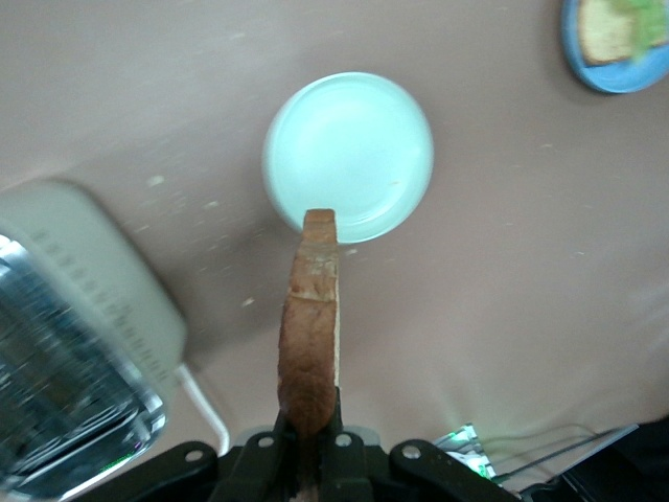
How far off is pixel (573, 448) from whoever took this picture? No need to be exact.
~781 millimetres
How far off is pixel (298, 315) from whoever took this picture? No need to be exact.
~128 millimetres
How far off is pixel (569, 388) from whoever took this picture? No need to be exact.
~722 millimetres
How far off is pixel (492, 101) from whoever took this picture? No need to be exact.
~517 millimetres
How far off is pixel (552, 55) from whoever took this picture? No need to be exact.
~514 millimetres
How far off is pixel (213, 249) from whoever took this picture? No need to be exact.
~499 millimetres
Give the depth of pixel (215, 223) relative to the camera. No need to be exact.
~490 millimetres
